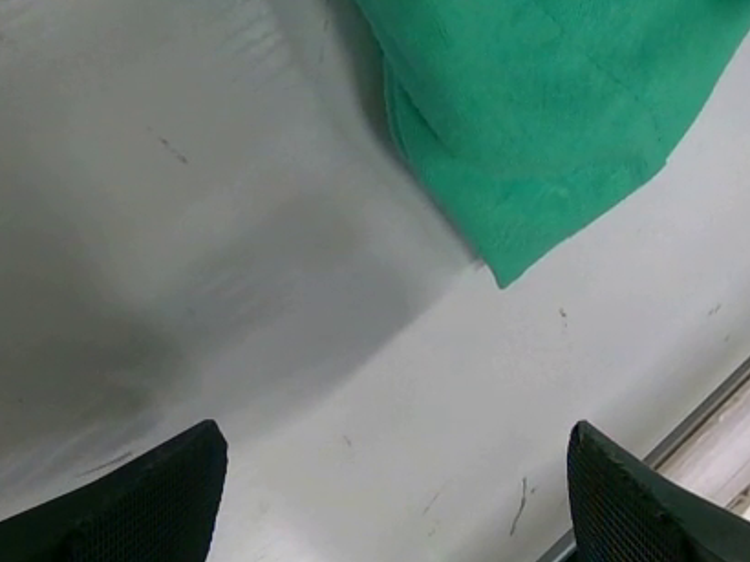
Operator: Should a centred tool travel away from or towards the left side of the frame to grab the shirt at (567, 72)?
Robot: away from
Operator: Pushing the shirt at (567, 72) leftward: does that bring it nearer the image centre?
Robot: yes
